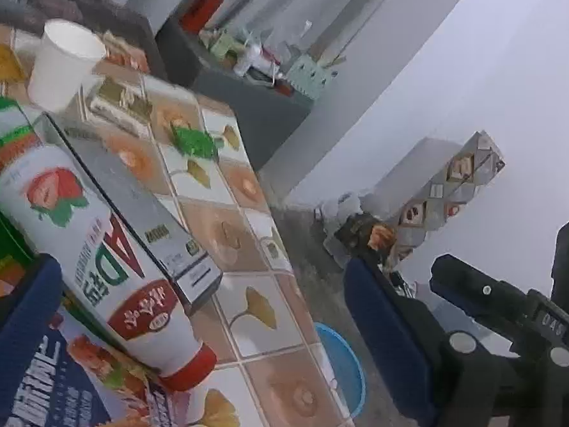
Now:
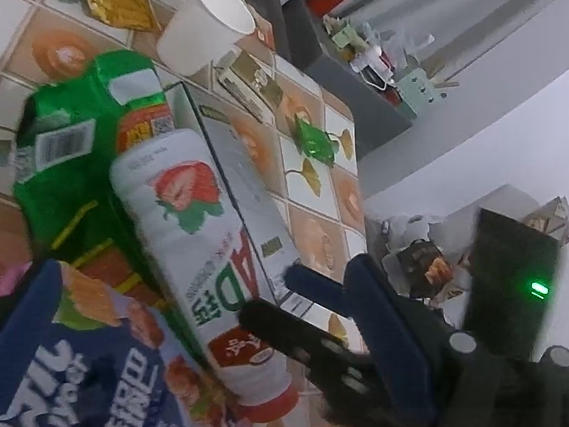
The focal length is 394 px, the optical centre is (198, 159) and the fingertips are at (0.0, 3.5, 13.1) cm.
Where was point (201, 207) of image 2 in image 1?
[67, 202]
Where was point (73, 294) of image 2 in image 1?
out of view
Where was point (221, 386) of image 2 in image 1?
[136, 362]
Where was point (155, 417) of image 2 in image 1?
[63, 383]
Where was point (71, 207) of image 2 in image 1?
out of view
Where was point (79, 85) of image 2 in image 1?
out of view
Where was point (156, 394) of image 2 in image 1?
[62, 364]
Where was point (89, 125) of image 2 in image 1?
out of view
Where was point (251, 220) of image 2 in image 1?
[129, 212]
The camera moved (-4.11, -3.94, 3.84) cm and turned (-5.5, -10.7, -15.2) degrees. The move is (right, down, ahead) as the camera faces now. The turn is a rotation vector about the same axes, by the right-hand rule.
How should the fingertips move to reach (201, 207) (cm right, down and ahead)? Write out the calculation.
Same point in image 1: (67, 202)
Lens distortion: small
Corrected for the turn = (67, 202) rotated by (5.5, 10.7, 15.2) degrees = (143, 139)
Shift in y = 139 - 207 = -68 px
Pixels from centre = 139 - 159 = -20 px
Depth = (focal length * move down - pixels from centre * move ahead) / shift = (394 * (-3.94) - (-20) * 3.84) / (-68) = (-1552.36 - (-76.8)) / (-68) = -1475.56 / (-68) = 21.7 cm
Right of the camera = (x - centre x) * depth / focal length = (201 - 198) * 21.7 / 394 = 0.2 cm
Down from the camera = (y - centre y) * depth / focal length = (207 - 159) * 21.7 / 394 = 2.6 cm
From the fingertips = (right, down, depth) - fingertips = (0.2, 2.6, 21.7) - (0.0, 3.5, 13.1) = (0.2, -0.9, 8.6) cm
Between the fingers? no
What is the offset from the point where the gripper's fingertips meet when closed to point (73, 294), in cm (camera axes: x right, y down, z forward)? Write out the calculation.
Same point in image 1: out of view, so can't triangulate
Depth ≈ 16.3 cm
Right of the camera ≈ -5.6 cm
Down from the camera ≈ 6.0 cm
From the fingertips = (right, down, depth) - fingertips = (-5.6, 6.0, 16.3) - (0.0, 3.5, 13.1) = (-5.6, 2.5, 3.2) cm
Between the fingers? no
